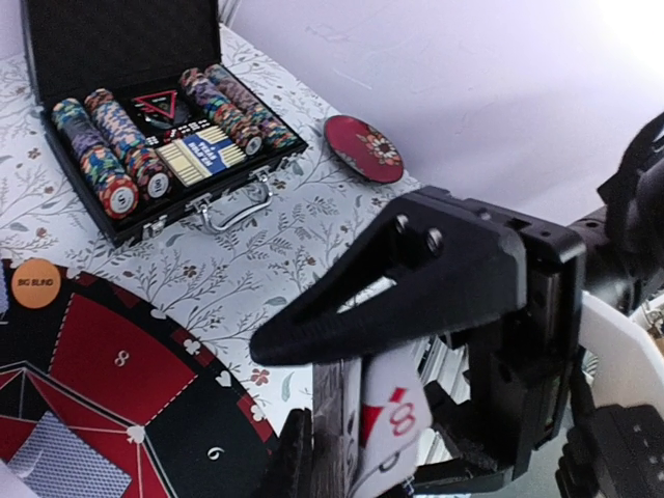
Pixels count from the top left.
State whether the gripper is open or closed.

The gripper is closed on some playing cards.

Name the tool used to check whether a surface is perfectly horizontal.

A spirit level

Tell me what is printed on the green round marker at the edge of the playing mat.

The round marker is orange, not green, and it reads "BIG BLIND".

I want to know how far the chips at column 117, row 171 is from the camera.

about 300 millimetres

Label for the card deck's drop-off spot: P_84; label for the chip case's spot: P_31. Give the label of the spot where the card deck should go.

P_84

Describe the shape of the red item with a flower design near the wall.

It is round, like a flat disc.

